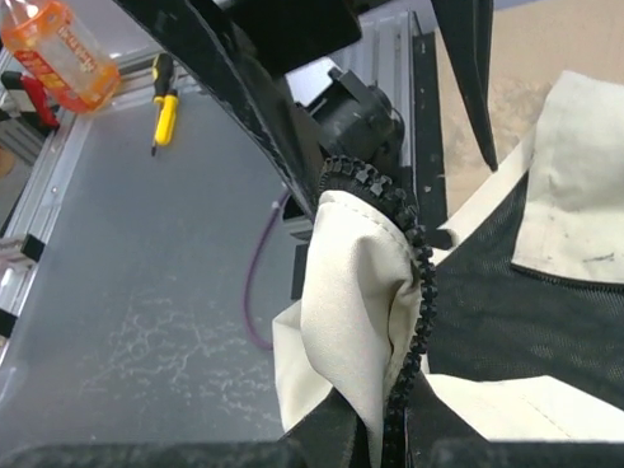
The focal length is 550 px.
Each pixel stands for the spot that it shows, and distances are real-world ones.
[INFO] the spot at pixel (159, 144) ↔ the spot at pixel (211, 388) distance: 391 mm
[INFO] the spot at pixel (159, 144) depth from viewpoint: 810 mm
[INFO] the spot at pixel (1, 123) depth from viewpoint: 1221 mm
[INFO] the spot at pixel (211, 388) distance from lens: 557 mm
